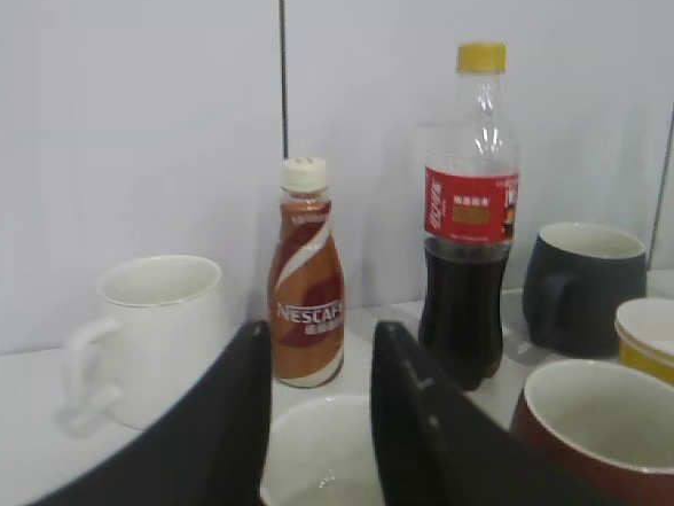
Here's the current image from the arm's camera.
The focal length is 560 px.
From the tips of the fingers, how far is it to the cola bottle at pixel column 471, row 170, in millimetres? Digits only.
270

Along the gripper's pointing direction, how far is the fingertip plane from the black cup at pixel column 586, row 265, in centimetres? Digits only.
28.6

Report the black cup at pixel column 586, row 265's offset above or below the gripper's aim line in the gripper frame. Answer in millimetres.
down by 115

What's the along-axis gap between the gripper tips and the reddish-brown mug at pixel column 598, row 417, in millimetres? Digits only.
138

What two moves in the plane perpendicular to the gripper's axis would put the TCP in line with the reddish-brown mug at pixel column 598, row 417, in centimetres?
right by 14.7; down by 12.8

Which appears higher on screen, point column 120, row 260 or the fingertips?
point column 120, row 260

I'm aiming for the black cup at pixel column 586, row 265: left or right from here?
right

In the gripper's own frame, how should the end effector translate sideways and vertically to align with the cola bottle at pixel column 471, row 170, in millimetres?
right by 101; down by 29

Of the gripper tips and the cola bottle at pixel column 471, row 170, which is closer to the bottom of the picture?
the gripper tips

